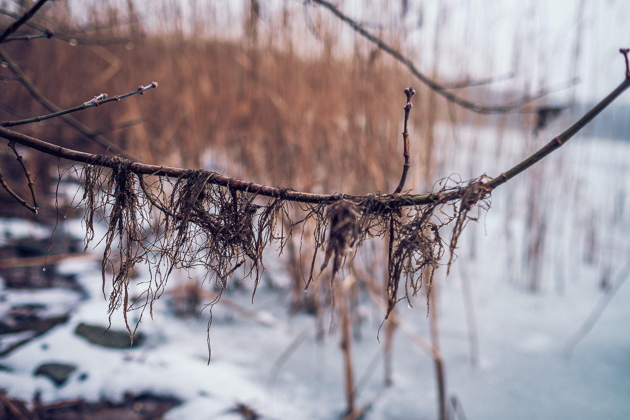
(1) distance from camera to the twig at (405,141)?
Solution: About 31.2 cm from the camera.
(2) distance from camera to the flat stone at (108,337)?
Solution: About 81.4 cm from the camera.
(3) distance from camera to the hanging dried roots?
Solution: About 36.2 cm from the camera.
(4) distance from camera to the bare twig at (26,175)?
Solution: About 33.0 cm from the camera.
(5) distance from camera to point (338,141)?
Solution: About 100.3 cm from the camera.
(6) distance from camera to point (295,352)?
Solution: About 94.0 cm from the camera.
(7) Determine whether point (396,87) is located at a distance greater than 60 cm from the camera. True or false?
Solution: true
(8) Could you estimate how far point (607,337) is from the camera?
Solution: Approximately 103.6 cm.
